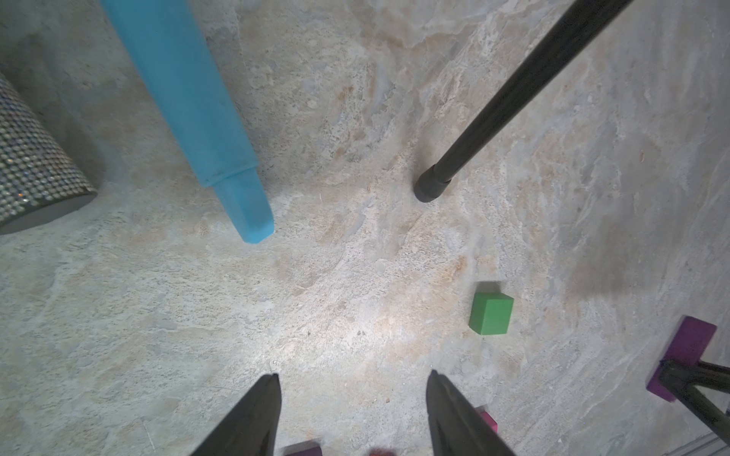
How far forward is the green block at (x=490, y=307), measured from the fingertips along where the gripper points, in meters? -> 0.099m
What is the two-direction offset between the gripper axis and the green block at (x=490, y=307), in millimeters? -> right by 111mm, then down by 53mm
